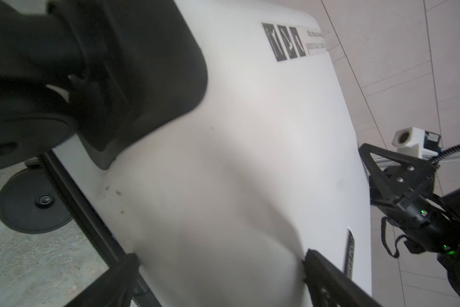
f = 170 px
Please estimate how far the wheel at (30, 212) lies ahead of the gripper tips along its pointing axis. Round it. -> Roughly 0.08 meters ahead of the tips.
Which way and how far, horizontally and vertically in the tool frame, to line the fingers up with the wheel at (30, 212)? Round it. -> The sideways and vertical offset from the gripper's axis to the wheel at (30, 212) is 0.20 meters to the left and 0.04 meters down.
